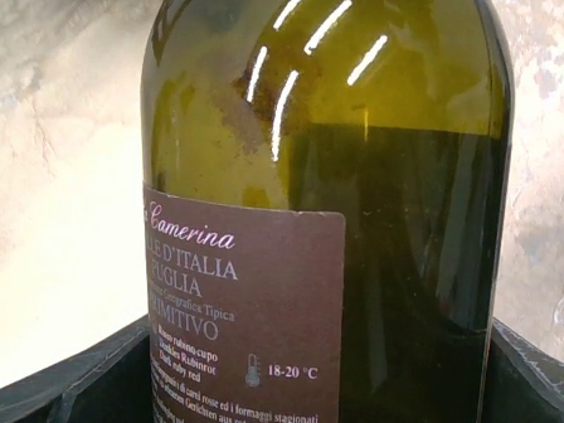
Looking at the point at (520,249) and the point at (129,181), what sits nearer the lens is the point at (520,249).
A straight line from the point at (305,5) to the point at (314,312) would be 4.6 cm long.
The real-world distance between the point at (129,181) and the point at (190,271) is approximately 25.4 cm.
